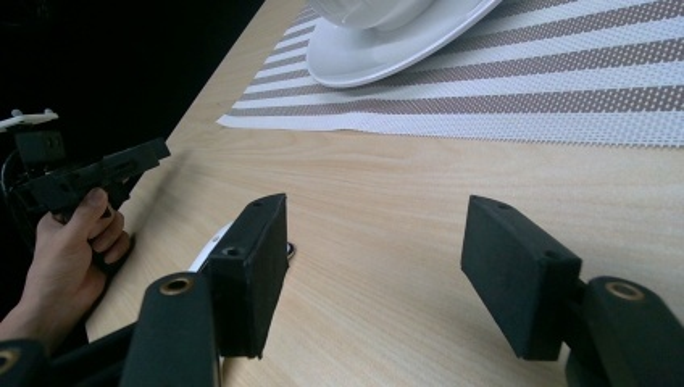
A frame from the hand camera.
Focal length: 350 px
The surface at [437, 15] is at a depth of 22.5 centimetres.
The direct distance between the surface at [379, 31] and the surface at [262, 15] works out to 36.2 centimetres.
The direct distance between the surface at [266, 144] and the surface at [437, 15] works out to 16.5 centimetres.
